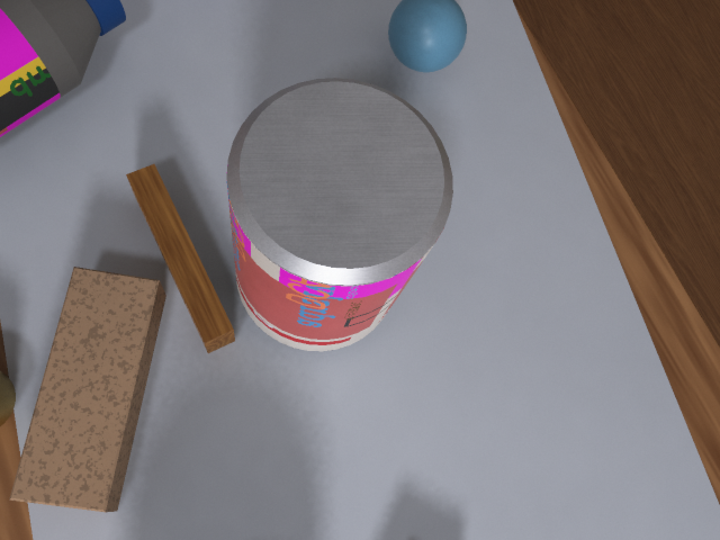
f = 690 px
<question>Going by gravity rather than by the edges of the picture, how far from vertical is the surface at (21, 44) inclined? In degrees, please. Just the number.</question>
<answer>52</answer>
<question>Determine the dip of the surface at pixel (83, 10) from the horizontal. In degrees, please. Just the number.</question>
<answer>53</answer>
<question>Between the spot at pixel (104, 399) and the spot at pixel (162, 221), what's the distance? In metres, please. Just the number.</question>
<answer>0.079</answer>
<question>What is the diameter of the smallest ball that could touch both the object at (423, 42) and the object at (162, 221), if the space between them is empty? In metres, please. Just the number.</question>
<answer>0.133</answer>
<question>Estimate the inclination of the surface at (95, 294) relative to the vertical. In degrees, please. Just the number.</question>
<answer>90</answer>
